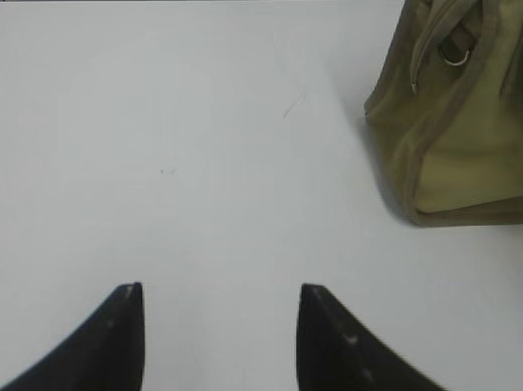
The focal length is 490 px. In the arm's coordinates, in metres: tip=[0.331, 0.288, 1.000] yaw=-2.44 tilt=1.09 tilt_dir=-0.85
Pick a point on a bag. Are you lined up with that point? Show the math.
Bag: at (459, 97)
Spot straight below the gripper: below the image
Offset right in the image ≈ 0.164 m
Offset up in the image ≈ 0.217 m
Image right, in the arm's axes = (cos(yaw), sin(yaw)) = (cos(-2.44), sin(-2.44)) = (-0.764, -0.645)
Image up, in the arm's axes = (-sin(yaw), cos(yaw)) = (0.645, -0.764)
Move = offset right * image right + offset up * image up = 0.164 * (-0.764, -0.645) + 0.217 * (0.645, -0.764) = (0.015, -0.272) m
Goal = tip + move = (0.331, 0.288) + (0.015, -0.272) = (0.346, 0.016) m
Distance to move = sqrt(0.015^2 + (-0.272)^2) = 0.272 m
Lined up (within 0.02 m)? 0.272 >= 0.02, so no
